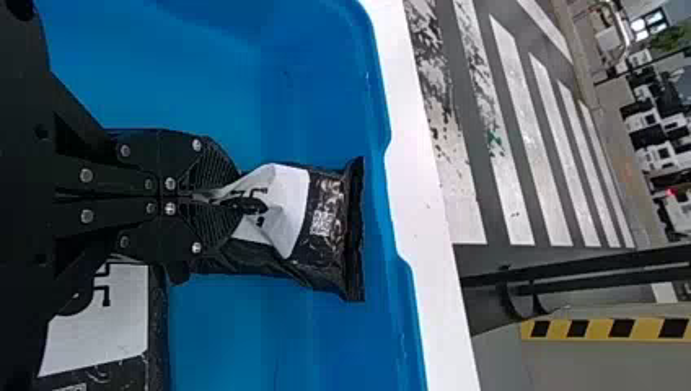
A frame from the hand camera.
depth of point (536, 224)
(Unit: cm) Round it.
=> Roughly 264 centimetres from the viewpoint.
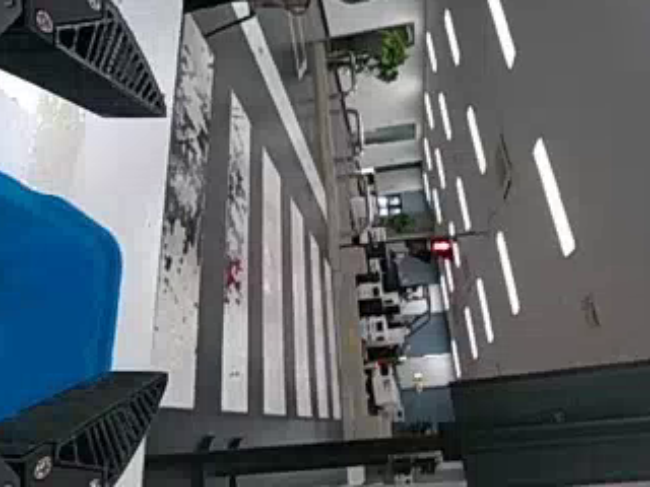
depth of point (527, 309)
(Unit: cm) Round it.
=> Roughly 494 centimetres from the viewpoint.
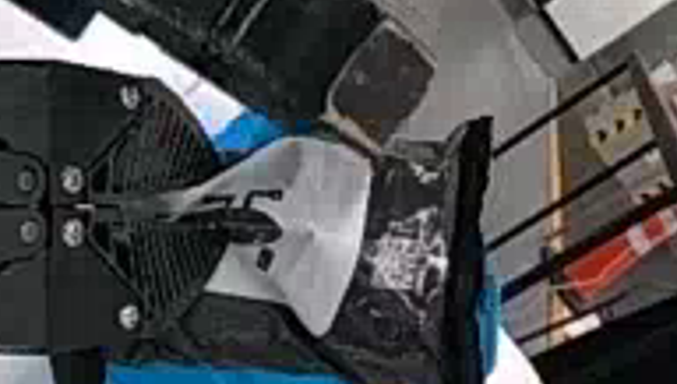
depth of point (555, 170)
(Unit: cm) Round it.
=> Roughly 493 centimetres from the viewpoint.
